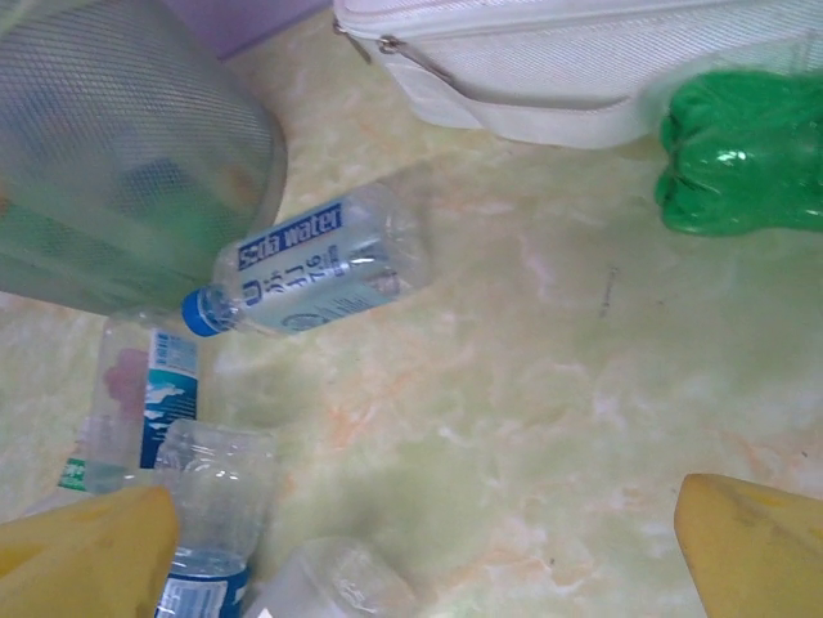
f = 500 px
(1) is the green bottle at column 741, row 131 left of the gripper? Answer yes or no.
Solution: No.
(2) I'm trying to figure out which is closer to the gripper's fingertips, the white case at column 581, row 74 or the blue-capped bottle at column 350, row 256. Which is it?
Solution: The blue-capped bottle.
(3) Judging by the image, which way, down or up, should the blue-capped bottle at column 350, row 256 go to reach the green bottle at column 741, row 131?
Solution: Up.
